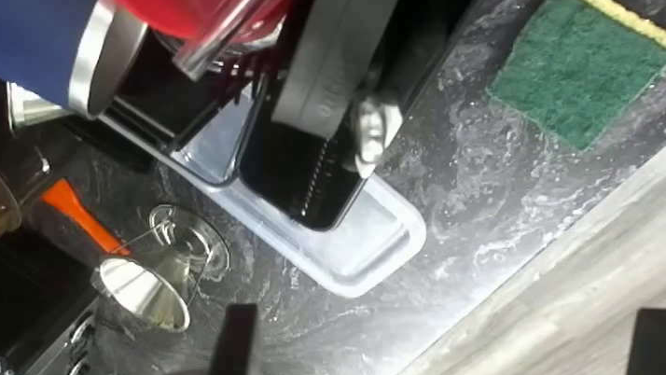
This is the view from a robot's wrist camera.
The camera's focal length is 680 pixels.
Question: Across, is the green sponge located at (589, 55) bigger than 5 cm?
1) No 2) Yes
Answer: 2)

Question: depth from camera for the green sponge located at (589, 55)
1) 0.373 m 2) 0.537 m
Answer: 1)

